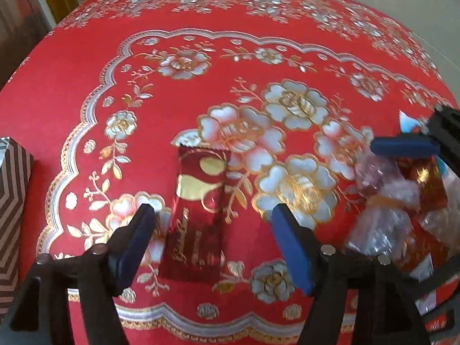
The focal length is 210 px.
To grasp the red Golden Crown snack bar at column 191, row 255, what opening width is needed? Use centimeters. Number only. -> 2.9
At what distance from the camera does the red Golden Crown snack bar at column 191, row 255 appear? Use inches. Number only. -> 4.3
